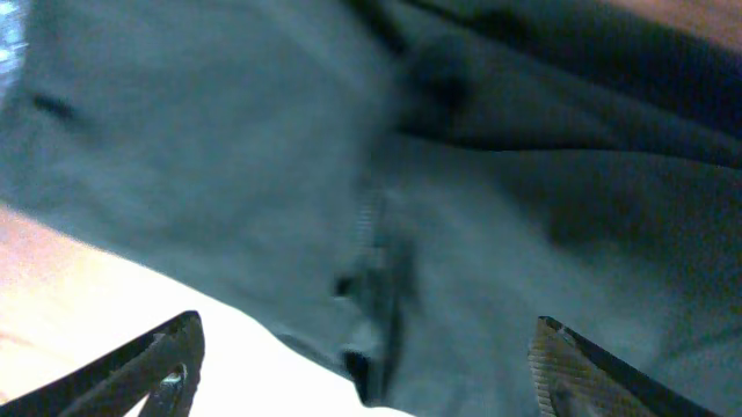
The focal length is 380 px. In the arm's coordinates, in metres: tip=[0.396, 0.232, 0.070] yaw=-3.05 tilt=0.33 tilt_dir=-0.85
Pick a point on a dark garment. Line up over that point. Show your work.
Dark garment: at (202, 150)
Spot straight below the gripper: (400, 260)
Offset right in the picture ~ -0.095 m
Offset up in the picture ~ 0.047 m
Picture right, in the arm's axes = (cos(yaw), sin(yaw)) = (cos(-3.05), sin(-3.05)) = (-0.996, -0.091)
Picture up, in the arm's axes = (-sin(yaw), cos(yaw)) = (0.091, -0.996)
Move = offset right * picture right + offset up * picture up = -0.095 * (-0.996, -0.091) + 0.047 * (0.091, -0.996) = (0.099, -0.038) m
Goal = tip + move = (0.396, 0.232) + (0.099, -0.038) = (0.495, 0.194) m
Length of the move = sqrt(0.099**2 + (-0.038)**2) = 0.106 m
Lined up already (within 0.02 m)? 0.106 >= 0.02, so no
